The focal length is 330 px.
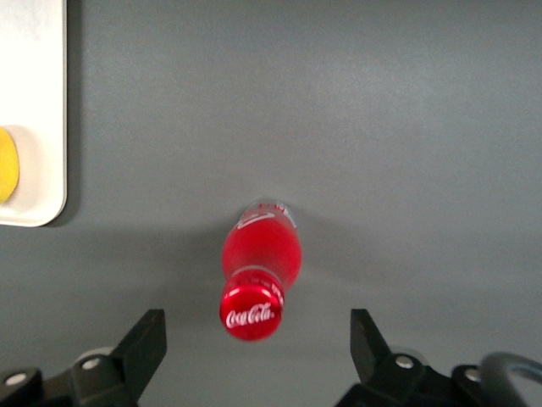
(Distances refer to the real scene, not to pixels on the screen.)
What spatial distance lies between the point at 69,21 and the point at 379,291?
37.9cm

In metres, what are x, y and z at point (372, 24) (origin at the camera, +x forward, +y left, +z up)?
(0.287, -0.086, 0.160)

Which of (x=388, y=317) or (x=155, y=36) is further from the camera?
(x=388, y=317)

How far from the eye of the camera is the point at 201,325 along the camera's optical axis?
323 mm

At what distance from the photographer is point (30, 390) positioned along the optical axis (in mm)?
91

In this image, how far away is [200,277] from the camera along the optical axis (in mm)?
317

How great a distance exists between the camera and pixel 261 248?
0.174m

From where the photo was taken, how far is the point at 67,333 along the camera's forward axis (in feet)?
1.067

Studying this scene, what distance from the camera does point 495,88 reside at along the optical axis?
0.292 m

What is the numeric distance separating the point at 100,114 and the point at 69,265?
0.489ft

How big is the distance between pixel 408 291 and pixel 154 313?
0.260 meters

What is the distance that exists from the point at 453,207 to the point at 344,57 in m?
0.172

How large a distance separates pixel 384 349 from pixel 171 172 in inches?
9.87

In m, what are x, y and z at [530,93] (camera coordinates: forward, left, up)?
(0.293, -0.231, 0.100)

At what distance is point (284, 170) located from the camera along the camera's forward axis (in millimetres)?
303

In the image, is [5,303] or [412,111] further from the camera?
[5,303]

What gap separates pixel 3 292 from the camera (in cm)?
32.0

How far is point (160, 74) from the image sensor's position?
0.294 m

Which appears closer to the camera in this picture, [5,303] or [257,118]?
[257,118]

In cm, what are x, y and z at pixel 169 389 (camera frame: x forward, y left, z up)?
(33.2, 10.8, -19.1)

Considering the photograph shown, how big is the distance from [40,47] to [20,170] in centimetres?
11.3
